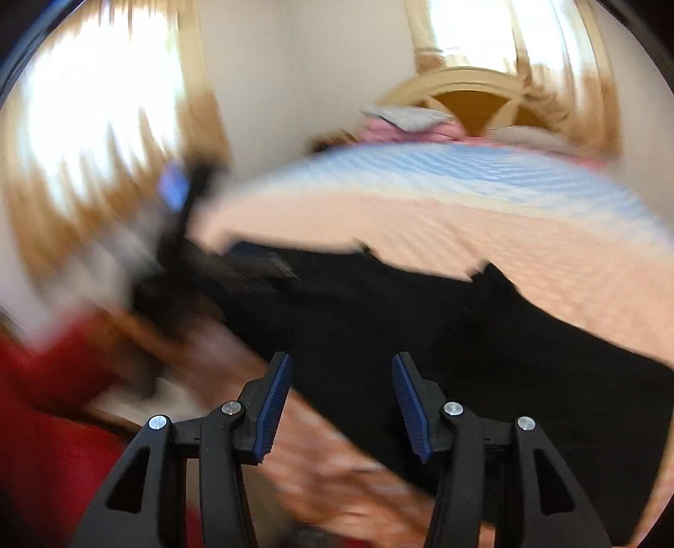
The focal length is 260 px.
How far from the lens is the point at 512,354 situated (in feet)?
0.487

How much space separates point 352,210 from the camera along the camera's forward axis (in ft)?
1.599

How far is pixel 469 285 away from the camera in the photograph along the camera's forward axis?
205mm

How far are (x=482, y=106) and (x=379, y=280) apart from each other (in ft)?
5.887

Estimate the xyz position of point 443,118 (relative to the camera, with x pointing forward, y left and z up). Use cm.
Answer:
(116.6, -59.8, 99.3)

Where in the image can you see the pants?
(484,345)

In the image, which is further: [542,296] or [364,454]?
[542,296]

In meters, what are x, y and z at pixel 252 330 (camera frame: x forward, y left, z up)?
(0.237, 0.084, -0.039)

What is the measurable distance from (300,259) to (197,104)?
1.698 m

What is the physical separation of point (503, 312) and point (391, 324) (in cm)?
9.3

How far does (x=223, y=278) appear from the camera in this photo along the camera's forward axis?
0.161 meters

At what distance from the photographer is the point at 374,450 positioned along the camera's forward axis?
0.132 metres

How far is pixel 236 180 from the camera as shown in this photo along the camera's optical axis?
1663 millimetres

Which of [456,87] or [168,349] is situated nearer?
[168,349]

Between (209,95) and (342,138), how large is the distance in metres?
1.052

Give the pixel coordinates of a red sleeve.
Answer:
(46, 404)

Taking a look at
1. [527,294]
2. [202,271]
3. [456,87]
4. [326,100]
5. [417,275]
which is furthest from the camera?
[326,100]

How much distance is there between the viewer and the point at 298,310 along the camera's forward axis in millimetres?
247

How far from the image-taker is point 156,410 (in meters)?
0.161
